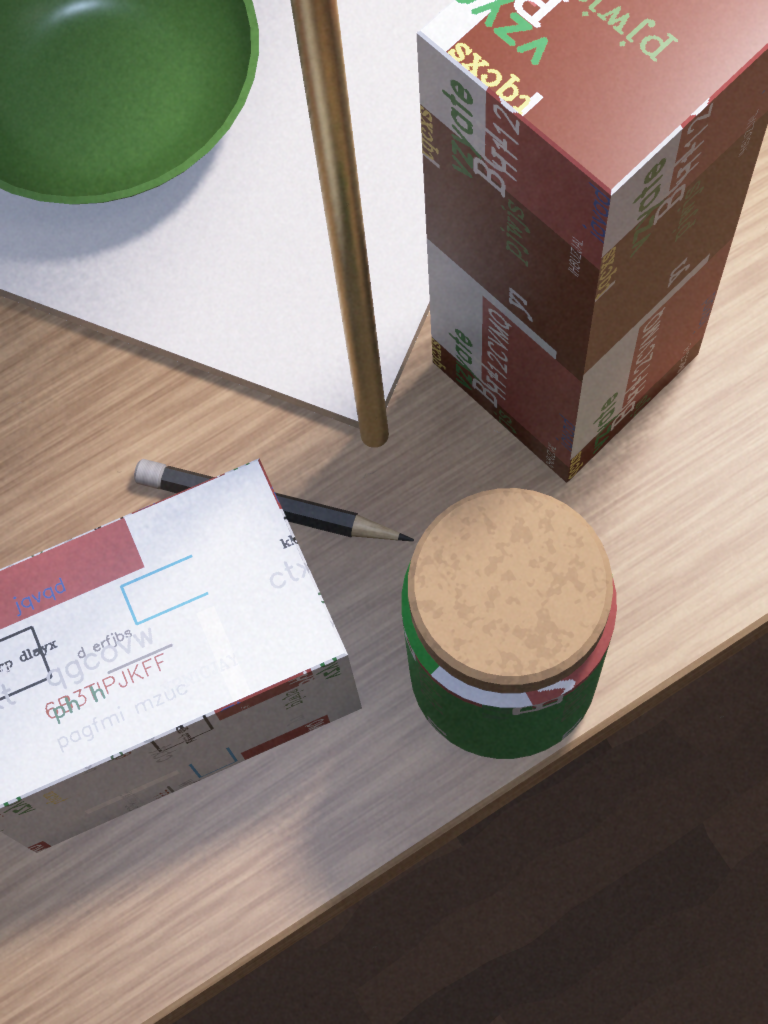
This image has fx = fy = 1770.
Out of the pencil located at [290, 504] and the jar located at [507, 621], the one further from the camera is the pencil.
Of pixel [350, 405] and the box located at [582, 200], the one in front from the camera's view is the box located at [582, 200].
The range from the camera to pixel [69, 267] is 64.7 cm.
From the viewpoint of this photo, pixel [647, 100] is 43.1 cm away.
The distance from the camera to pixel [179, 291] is 64.2 cm.
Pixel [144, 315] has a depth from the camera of 64.0 cm.
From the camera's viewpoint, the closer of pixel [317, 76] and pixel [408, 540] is pixel [317, 76].
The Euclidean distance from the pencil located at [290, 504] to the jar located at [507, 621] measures 13.8 cm.
